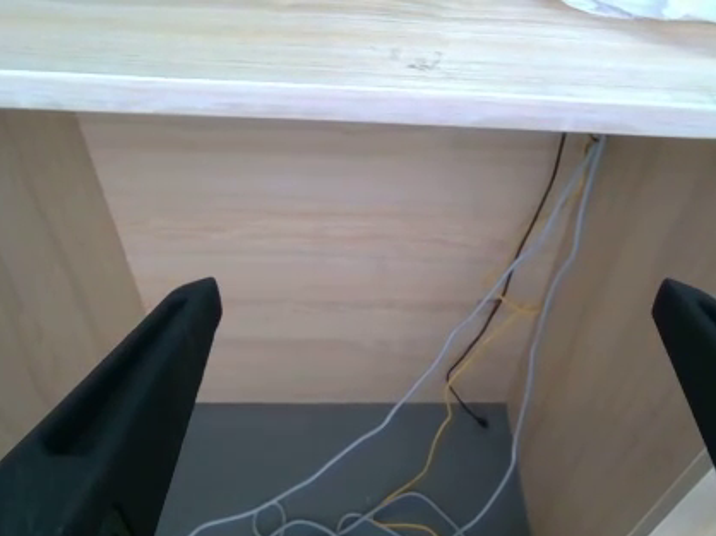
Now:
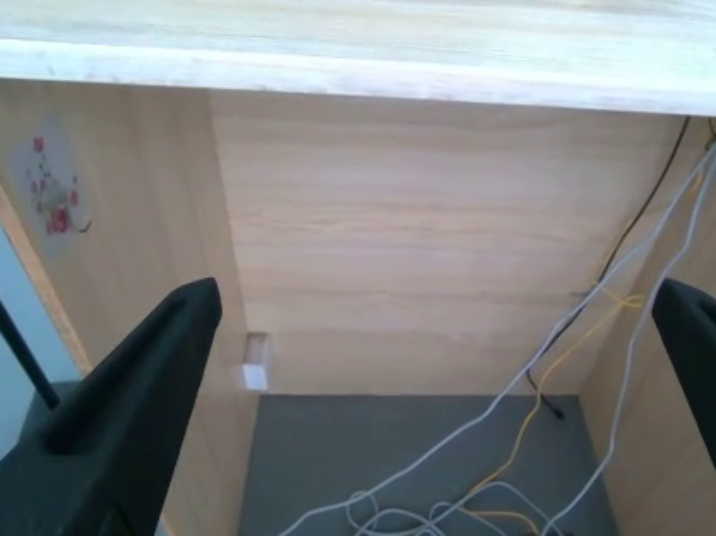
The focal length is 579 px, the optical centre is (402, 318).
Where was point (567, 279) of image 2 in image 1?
[473, 286]
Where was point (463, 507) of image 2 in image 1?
[372, 519]
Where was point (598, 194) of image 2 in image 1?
[490, 199]
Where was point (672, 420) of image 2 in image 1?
[569, 431]
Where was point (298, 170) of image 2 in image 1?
[176, 176]
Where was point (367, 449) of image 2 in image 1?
[282, 458]
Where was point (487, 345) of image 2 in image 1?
[402, 352]
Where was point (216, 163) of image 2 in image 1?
[89, 170]
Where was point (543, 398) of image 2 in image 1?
[463, 405]
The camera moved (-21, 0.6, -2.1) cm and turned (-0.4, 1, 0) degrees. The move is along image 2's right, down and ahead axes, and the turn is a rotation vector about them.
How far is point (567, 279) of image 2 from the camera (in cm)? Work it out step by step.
Same point in image 1: (473, 286)
Lens distortion: small
Without the rotation = (473, 286) rotated by (0.4, -1, 0) degrees = (463, 282)
Disparity in x = 463 − 567 = -104 px
Pixels from centre = 463 − 402 = 61 px
Depth = (focal length × move right − pixels from centre × move ahead) / disparity = (579 × (-21) − 61 × (-2.1)) / (-104) = (-12159 − (-128.1)) / (-104) = -12030.9 / (-104) = 115.7 cm
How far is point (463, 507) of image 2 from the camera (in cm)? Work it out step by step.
Same point in image 1: (372, 519)
Lens distortion: small
Without the rotation = (372, 519) rotated by (0.4, -1, 0) degrees = (362, 515)
Disparity in x = 362 − 463 = -101 px
Pixels from centre = 362 − 402 = -40 px
Depth = (focal length × move right − pixels from centre × move ahead) / disparity = (579 × (-21) − (-40) × (-2.1)) / (-101) = (-12159 − 84) / (-101) = -12243 / (-101) = 121.2 cm
